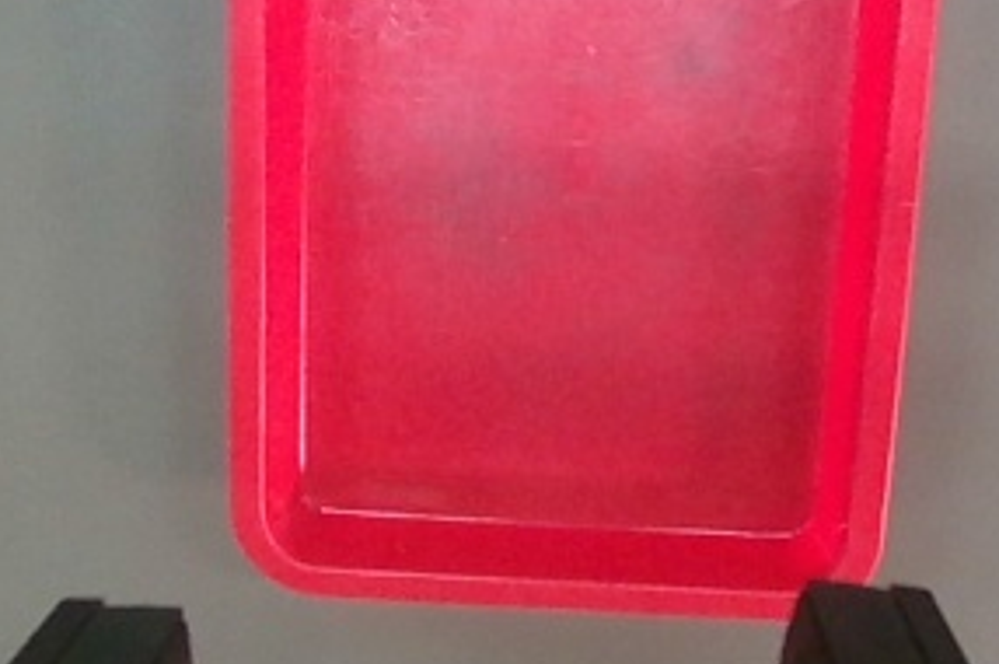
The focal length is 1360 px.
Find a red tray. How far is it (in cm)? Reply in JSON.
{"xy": [585, 29], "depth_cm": 53.5}
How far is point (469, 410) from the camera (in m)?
0.565
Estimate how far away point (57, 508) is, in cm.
57.9
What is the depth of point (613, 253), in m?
0.551
